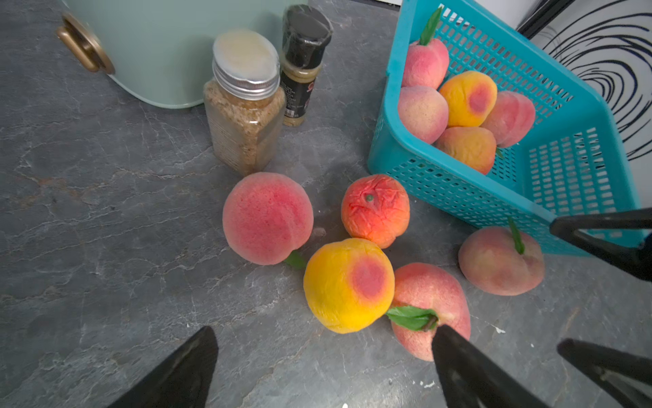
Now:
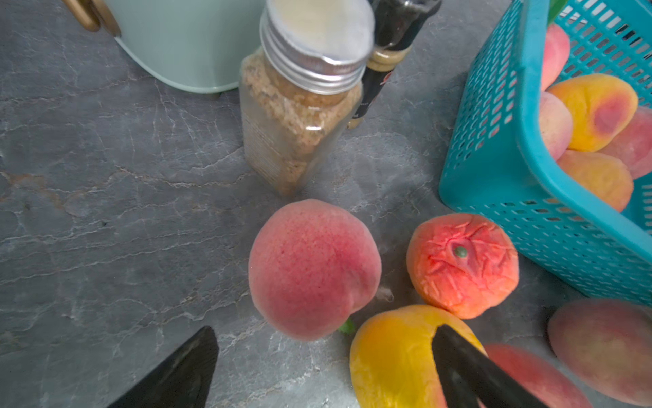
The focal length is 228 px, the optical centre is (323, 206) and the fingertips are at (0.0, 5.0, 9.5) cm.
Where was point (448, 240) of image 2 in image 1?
[361, 192]
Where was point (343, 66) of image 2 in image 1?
[260, 84]
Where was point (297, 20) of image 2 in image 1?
[231, 61]
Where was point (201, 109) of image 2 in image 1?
[177, 121]
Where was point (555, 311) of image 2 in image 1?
[461, 245]
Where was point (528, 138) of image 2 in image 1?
[388, 116]
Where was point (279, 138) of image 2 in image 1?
[233, 130]
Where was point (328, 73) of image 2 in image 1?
[253, 88]
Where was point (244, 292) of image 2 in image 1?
[223, 248]
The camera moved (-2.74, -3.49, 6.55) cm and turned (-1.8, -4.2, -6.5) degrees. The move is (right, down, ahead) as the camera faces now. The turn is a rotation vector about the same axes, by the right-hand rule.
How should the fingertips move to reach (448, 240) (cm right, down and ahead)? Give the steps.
In image 1: (361, 192)
Lens distortion: small
Corrected for the turn = (361, 192) rotated by (1.8, 4.2, 6.5) degrees = (380, 190)
Disparity in x = 380 − 448 = -68 px
Pixels from centre = 380 − 323 = 57 px
Depth = (focal length × move right − pixels from centre × move ahead) ÷ disparity = (228 × (-2.74) − 57 × 6.55) ÷ (-68) = (-624.72 − 373.35) ÷ (-68) = -998.07 ÷ (-68) = 14.7 cm
Right of the camera ≈ 8.0 cm
Down from the camera ≈ 2.0 cm
Offset = (right, down, depth) − fingertips = (8.0, 2.0, 14.7) − (0.0, 5.0, 9.5) = (8.0, -3.0, 5.2) cm
Would closing now pinch that exact spot? no
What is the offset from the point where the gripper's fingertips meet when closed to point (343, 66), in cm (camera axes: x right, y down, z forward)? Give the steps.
In image 1: (260, 84)
Lens distortion: small
Corrected for the turn = (260, 84) rotated by (1.8, 4.2, 6.5) degrees = (291, 71)
Disparity in x = 291 − 343 = -52 px
Pixels from centre = 291 − 323 = -32 px
Depth = (focal length × move right − pixels from centre × move ahead) ÷ disparity = (228 × (-2.74) − (-32) × 6.55) ÷ (-52) = (-624.72 − (-209.6)) ÷ (-52) = -415.12 ÷ (-52) = 8.0 cm
Right of the camera ≈ 0.7 cm
Down from the camera ≈ -4.6 cm
Offset = (right, down, depth) − fingertips = (0.7, -4.6, 8.0) − (0.0, 5.0, 9.5) = (0.7, -9.6, -1.5) cm
Would closing now pinch that exact spot? no
